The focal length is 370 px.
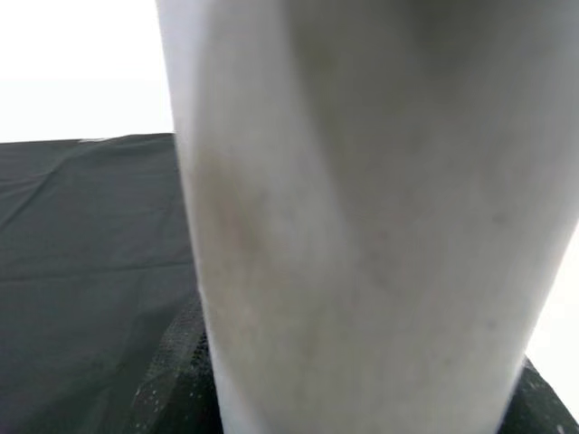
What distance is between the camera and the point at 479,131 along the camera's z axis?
0.265 ft

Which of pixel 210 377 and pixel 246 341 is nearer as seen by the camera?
pixel 210 377

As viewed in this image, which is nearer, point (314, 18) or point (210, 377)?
point (210, 377)

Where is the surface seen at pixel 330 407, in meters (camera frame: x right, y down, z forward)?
(0.009, 0.041, 0.077)

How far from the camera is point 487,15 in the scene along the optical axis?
0.247ft

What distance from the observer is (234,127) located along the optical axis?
4.44 inches

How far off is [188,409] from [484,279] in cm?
6.7

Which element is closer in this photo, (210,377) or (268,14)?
(210,377)

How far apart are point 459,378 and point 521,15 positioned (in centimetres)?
7.6

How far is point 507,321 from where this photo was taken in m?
0.084

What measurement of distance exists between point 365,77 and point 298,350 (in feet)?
0.209

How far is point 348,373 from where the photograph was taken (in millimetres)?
77

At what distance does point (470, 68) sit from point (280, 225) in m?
0.056

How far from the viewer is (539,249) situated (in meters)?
0.091

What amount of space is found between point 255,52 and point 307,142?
0.102 feet

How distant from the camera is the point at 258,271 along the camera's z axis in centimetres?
9.9

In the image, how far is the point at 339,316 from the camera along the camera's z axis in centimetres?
8.1

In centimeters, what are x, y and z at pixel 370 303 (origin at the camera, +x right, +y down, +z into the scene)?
(1.8, 2.0, 8.0)

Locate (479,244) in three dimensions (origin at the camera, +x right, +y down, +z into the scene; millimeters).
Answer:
(43, 7, 83)

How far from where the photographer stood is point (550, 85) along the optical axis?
80mm

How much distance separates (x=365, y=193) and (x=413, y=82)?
2.6cm
